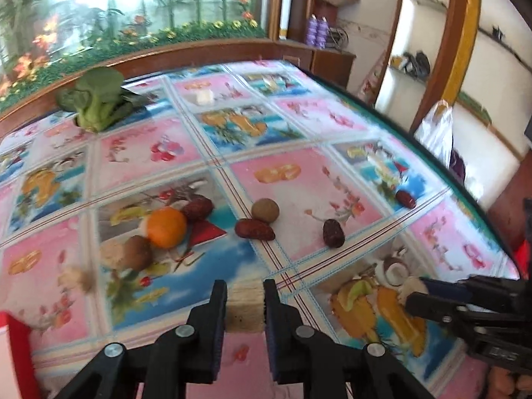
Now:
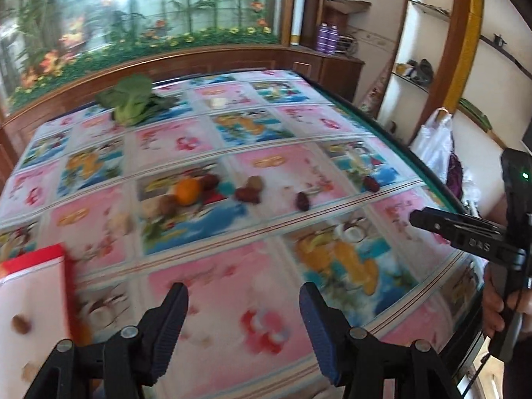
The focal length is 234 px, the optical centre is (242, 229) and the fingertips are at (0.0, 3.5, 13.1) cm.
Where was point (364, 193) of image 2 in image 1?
[399, 212]
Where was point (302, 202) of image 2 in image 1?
[333, 234]
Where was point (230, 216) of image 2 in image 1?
[232, 263]
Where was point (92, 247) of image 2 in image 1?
[47, 311]
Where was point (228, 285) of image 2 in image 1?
[241, 376]
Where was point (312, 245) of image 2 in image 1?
[351, 298]
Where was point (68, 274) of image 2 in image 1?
[19, 351]
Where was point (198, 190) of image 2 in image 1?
[181, 225]
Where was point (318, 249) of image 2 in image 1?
[358, 304]
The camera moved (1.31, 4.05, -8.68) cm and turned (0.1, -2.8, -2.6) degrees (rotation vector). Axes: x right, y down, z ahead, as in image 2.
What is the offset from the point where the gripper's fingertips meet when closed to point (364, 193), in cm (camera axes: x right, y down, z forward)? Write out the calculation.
Match in image 1: (399, 212)
Lens distortion: too large to triangulate
Estimated depth ≈ 29.7 cm
Right of the camera ≈ 17.4 cm
Down from the camera ≈ -5.1 cm
Offset = (right, down, depth) − fingertips = (17.4, -5.1, 29.7) − (0.0, 3.5, 13.1) = (17.4, -8.6, 16.6) cm
Would closing now pinch that exact spot? no
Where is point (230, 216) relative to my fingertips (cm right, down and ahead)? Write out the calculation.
Match in image 1: (232, 263)
Lens distortion: small
Corrected for the turn = (232, 263) rotated by (-0.1, 2.8, 2.6) degrees = (242, 263)
Parallax in y = 263 − 216 = 47 px
Pixels from centre = 263 − 229 = 34 px
Depth = (focal length × move down − pixels from centre × move ahead) / parallax = (234 × 4.05 − 34 × (-8.68)) / 47 = (947.7 − (-295.12)) / 47 = 1242.82 / 47 = 26.4 cm
Right of the camera = (x − centre x) × depth / focal length = (230 − 242) × 26.4 / 234 = -1.4 cm
Down from the camera = (y − centre y) × depth / focal length = (216 − 229) × 26.4 / 234 = -1.5 cm
Offset = (right, down, depth) − fingertips = (-1.4, -1.5, 26.4) − (0.0, 3.5, 13.1) = (-1.4, -5.0, 13.3) cm
Would closing now pinch that exact spot? no
